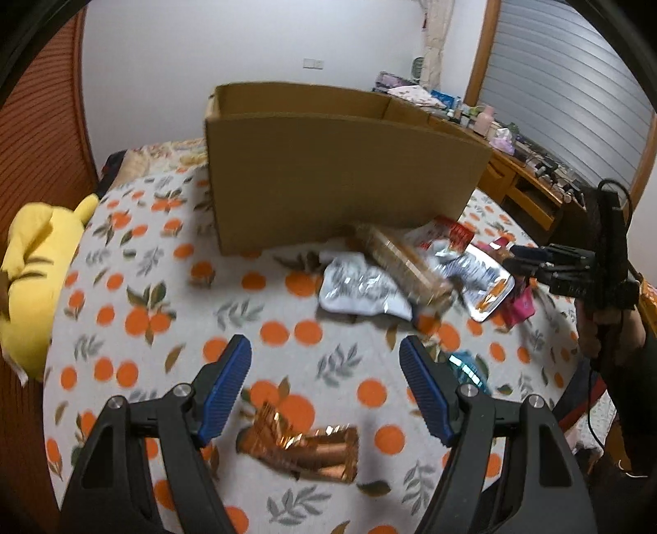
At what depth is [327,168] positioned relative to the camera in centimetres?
18.4

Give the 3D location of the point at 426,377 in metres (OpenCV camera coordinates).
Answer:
(0.038, 0.040, 0.084)

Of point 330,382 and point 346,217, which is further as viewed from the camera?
point 346,217

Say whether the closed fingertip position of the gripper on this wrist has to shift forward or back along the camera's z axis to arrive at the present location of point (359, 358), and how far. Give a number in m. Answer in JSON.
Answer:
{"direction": "forward", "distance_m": 0.040}

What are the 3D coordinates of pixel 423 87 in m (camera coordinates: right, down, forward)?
(0.811, -1.553, 1.587)

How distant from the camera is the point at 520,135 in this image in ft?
3.81

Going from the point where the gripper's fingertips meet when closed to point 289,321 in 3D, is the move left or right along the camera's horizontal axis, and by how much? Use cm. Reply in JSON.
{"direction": "left", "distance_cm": 2.7}

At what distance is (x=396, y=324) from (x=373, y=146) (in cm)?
14.4

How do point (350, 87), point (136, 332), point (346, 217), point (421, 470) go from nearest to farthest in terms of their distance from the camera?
point (421, 470), point (136, 332), point (346, 217), point (350, 87)

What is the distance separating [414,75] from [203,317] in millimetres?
2660

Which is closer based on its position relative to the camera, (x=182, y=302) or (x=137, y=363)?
(x=137, y=363)

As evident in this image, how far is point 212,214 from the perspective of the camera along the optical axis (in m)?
0.25

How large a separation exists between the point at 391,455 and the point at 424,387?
83 millimetres

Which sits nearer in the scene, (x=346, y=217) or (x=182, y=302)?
(x=182, y=302)

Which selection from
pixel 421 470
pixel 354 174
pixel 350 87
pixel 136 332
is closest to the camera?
pixel 421 470

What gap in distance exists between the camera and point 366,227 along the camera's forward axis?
0.22 meters

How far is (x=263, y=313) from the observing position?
18.3cm

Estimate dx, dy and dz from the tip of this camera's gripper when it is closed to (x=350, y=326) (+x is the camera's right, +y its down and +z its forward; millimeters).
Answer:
(18, 6, 57)

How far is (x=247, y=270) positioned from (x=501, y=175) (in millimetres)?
1473

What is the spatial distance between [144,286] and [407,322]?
226 mm

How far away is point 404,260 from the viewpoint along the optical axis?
199 millimetres

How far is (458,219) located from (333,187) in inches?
9.07

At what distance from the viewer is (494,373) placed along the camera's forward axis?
17.2cm

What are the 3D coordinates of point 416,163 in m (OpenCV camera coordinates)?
(0.084, -0.102, 0.210)

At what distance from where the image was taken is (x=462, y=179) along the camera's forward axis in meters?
0.25

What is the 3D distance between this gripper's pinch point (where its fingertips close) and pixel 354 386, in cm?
5.2

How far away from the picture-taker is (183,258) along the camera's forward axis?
0.20 meters
